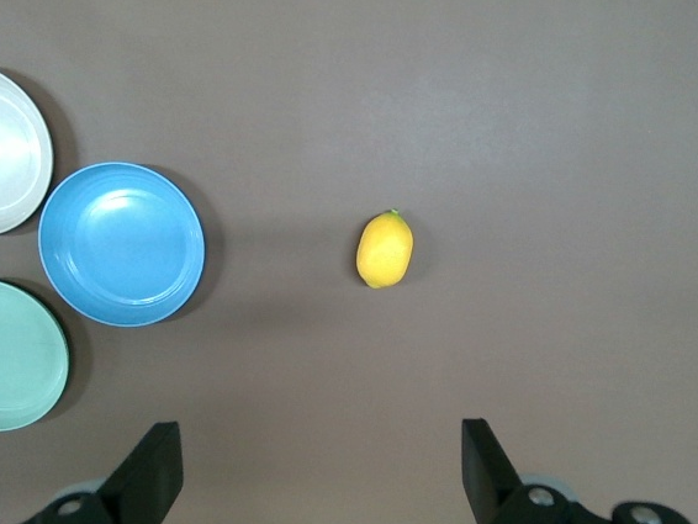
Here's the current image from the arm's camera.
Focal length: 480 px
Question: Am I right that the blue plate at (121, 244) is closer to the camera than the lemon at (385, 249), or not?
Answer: no

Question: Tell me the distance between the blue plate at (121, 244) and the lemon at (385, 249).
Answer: approx. 327 mm

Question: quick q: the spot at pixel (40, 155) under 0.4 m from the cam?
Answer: no

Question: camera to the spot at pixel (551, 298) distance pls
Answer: approx. 594 mm

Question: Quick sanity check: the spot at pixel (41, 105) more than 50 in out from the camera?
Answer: no

